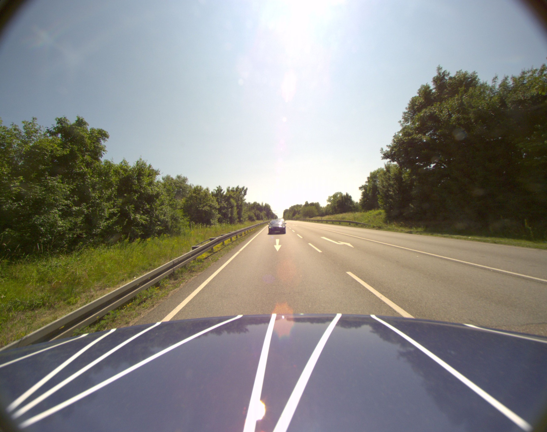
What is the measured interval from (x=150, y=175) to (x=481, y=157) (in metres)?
21.0

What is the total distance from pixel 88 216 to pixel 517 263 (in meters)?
14.7

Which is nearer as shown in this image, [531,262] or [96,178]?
[531,262]

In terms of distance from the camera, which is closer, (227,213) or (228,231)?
(228,231)

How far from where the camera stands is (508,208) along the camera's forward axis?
1141 cm

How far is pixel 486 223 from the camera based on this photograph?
12.7 m

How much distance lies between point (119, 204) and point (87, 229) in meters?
1.83

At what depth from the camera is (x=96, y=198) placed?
7.08 m

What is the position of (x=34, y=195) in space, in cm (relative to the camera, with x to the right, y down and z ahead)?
(-655, -62, 525)

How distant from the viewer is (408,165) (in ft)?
60.1

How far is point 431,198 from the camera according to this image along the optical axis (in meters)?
17.6

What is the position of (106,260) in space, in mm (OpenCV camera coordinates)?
(-5737, 1431, 6538)

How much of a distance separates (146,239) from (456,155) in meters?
21.0

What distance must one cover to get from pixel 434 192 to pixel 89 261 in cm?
2278

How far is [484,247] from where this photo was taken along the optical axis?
28.0ft

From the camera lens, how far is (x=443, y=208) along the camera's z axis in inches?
625

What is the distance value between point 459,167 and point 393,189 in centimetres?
844

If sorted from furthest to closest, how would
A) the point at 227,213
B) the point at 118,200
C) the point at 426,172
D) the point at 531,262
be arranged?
1. the point at 227,213
2. the point at 426,172
3. the point at 118,200
4. the point at 531,262

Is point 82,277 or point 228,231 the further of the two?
point 228,231

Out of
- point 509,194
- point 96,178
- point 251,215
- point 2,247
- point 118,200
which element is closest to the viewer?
point 2,247

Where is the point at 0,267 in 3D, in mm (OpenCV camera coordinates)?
(-6840, 1237, 4793)

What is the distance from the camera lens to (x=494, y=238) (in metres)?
10.4

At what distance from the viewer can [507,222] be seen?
1073 cm
